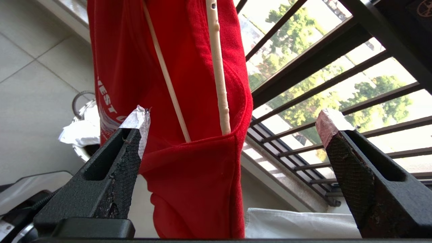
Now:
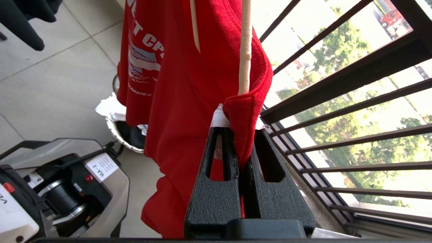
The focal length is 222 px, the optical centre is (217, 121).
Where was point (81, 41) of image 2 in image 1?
[24, 65]
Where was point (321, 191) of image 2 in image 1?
[300, 170]
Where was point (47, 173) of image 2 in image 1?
[16, 219]
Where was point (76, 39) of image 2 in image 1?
[18, 65]
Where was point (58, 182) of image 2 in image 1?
[32, 225]
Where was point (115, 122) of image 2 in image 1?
[84, 147]
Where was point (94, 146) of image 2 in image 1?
[65, 177]
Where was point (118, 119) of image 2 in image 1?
[86, 144]
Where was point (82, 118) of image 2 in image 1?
[45, 149]
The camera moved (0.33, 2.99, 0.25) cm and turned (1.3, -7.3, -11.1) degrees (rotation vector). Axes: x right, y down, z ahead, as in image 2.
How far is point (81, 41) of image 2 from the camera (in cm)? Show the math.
Match in image 1: (24, 65)
Lens distortion: small
With the camera's turn undone = (24, 65) rotated by (-1.3, 7.3, 11.1) degrees = (82, 45)
Shift in y = 45 - 41 = 4 px, too small to triangulate
Depth ≈ 134.7 cm
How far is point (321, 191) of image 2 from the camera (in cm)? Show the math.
Match in image 1: (300, 170)
Lens distortion: small
With the camera's turn undone = (300, 170) rotated by (-1.3, 7.3, 11.1) degrees = (322, 197)
Shift in y = 197 - 191 = 6 px, too small to triangulate
Depth ≈ 104.8 cm
